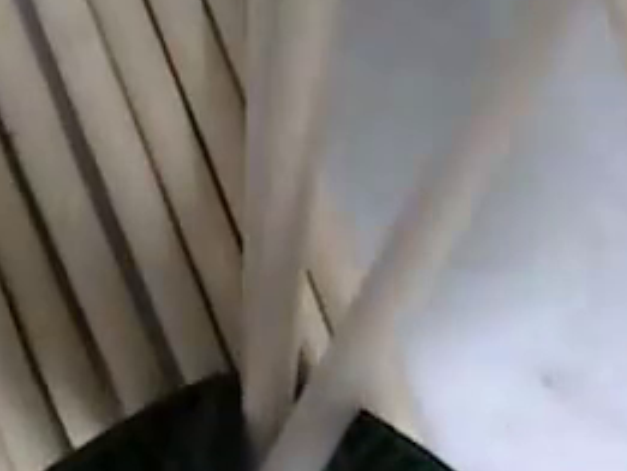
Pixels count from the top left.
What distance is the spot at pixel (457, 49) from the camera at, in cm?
12.6 centimeters

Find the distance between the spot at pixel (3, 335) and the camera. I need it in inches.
5.1 inches

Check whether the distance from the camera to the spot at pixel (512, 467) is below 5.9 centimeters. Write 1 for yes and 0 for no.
0

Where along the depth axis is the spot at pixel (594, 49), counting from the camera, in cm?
12.8 centimeters

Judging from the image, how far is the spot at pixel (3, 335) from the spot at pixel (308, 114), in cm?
4.5 centimeters

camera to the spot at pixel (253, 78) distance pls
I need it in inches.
4.9 inches

